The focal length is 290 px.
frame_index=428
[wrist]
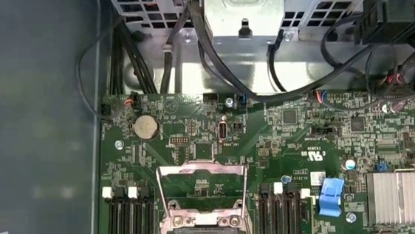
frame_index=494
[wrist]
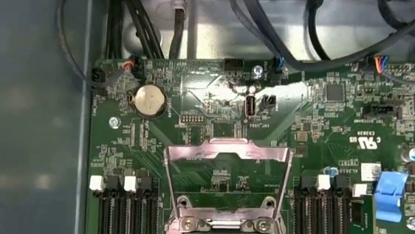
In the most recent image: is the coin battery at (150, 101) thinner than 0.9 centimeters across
no
